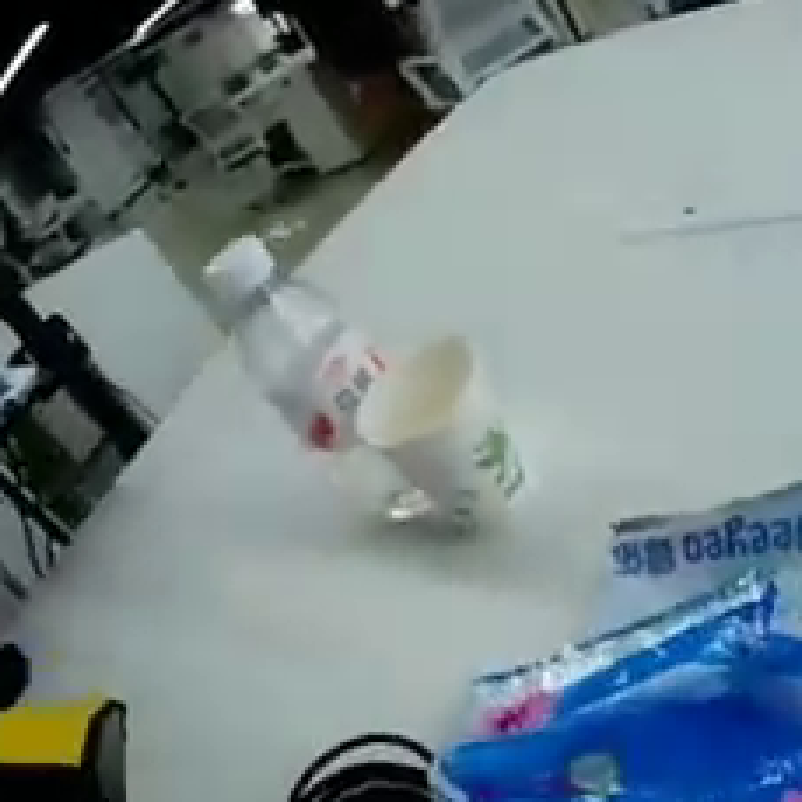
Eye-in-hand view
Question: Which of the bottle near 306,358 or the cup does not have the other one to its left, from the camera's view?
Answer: the bottle

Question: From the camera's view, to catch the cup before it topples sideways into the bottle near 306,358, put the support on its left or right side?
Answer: left

